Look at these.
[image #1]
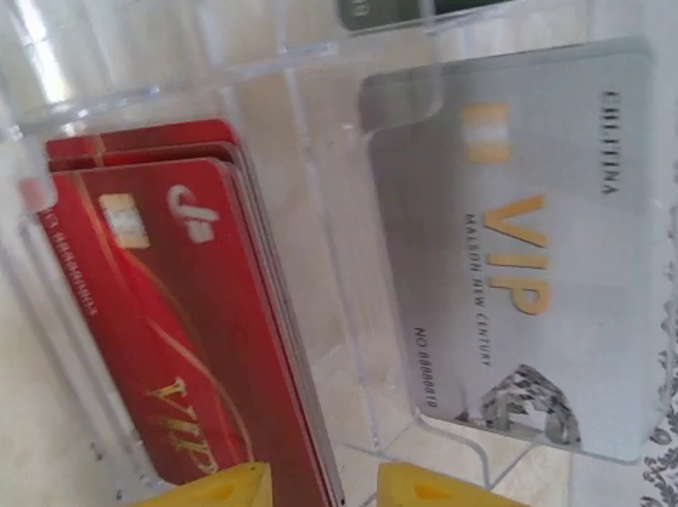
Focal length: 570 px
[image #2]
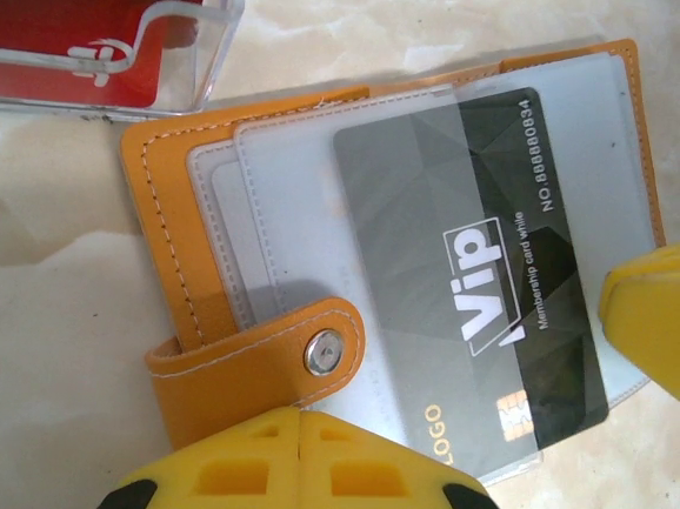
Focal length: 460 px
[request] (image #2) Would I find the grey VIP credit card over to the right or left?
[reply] right
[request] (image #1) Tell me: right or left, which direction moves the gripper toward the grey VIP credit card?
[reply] right
